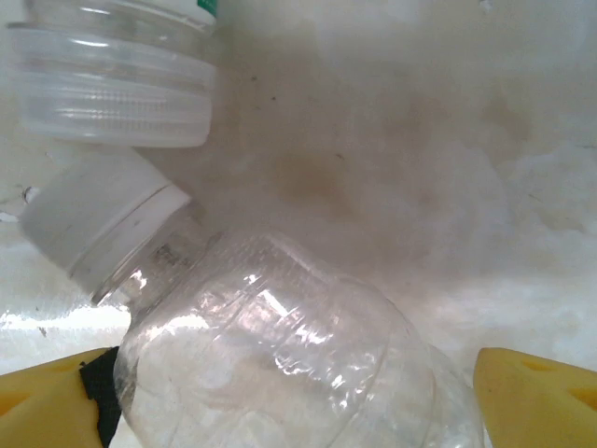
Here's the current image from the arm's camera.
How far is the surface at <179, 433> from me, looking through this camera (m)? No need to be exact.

Depth: 0.11 m.

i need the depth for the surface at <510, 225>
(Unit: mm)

131 mm from the camera.

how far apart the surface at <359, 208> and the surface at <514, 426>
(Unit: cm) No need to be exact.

Around 7 cm.

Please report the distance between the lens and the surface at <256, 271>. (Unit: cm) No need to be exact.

The surface at <256, 271> sits about 12 cm away.

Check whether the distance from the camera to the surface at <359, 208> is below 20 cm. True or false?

true

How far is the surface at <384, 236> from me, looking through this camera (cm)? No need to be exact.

I'd say 13 cm.

